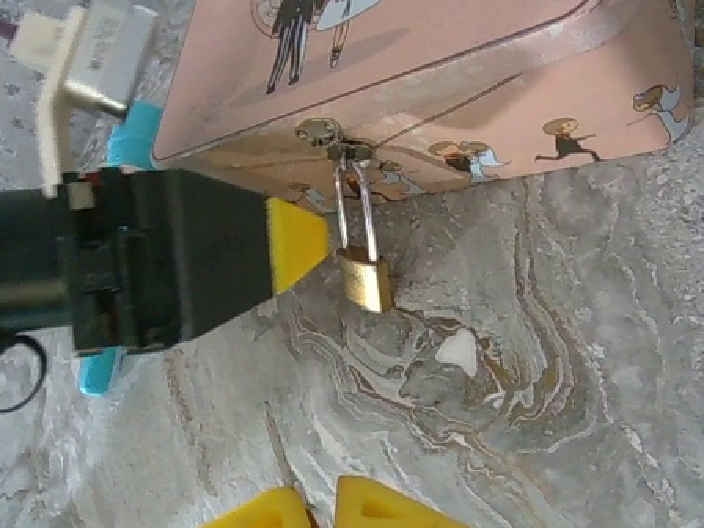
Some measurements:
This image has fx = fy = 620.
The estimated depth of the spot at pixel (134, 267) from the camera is 0.20m.
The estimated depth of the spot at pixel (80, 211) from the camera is 0.20m.
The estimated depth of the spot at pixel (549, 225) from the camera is 0.26m.
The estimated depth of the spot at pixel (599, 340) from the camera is 0.23m.
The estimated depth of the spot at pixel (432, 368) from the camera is 0.27m.
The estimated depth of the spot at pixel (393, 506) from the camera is 0.08m.
